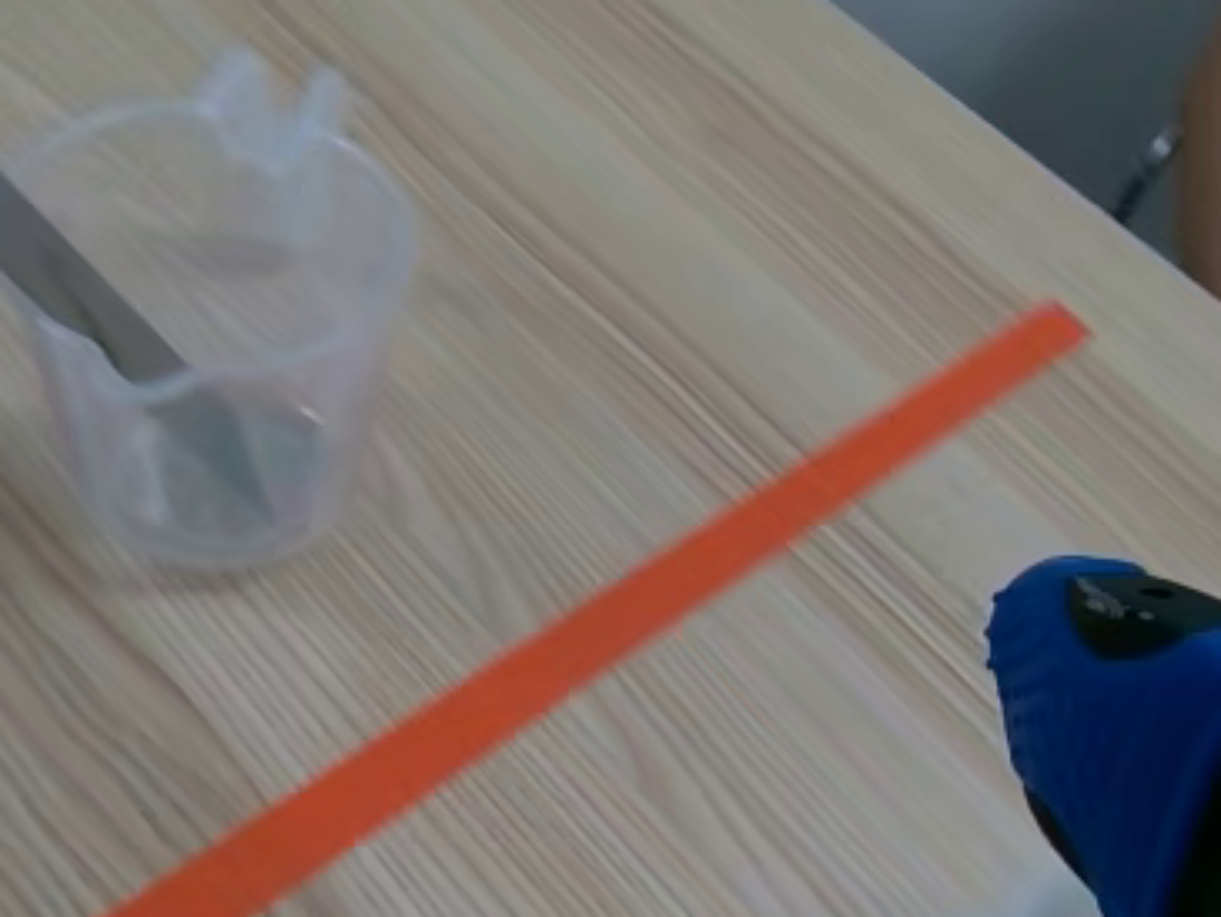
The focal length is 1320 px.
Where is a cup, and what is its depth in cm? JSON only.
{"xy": [192, 229], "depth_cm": 38.0}
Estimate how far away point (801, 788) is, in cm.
34.1
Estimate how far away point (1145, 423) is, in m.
0.446
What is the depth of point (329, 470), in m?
0.322
